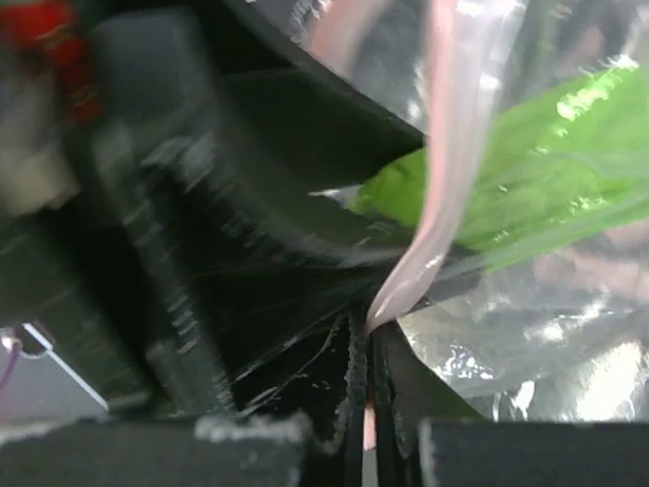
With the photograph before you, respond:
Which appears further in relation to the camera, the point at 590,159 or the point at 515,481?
the point at 590,159

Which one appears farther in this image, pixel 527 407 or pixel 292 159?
pixel 527 407

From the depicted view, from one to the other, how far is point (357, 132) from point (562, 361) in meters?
0.199

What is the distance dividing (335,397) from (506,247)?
76 mm

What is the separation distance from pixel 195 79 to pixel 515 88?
261mm

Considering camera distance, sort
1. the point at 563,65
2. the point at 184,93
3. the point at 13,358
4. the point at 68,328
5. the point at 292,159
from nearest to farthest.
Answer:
the point at 184,93
the point at 68,328
the point at 292,159
the point at 563,65
the point at 13,358

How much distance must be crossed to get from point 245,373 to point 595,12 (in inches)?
10.21

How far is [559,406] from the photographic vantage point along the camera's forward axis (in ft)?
0.953

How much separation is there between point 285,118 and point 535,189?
67mm

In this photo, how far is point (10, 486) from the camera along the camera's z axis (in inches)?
1.33

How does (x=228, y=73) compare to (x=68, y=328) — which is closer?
(x=68, y=328)

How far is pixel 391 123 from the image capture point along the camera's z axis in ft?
0.517

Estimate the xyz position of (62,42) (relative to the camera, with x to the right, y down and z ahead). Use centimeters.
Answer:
(-3.5, -2.7, 7.8)

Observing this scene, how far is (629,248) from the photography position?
261 mm

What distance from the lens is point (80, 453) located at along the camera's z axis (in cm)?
3.5

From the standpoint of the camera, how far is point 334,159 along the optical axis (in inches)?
6.34

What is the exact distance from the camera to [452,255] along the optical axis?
0.463 feet

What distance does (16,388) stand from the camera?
0.571m

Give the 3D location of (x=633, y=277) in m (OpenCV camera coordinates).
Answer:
(0.153, 0.017, 0.264)

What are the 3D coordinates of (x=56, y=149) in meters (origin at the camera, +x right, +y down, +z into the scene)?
(-0.034, -0.012, 0.074)

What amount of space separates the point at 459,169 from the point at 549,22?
8.64 inches

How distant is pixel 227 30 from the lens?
0.121m

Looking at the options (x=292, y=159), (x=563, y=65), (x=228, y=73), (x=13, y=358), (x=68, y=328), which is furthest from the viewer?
(x=13, y=358)
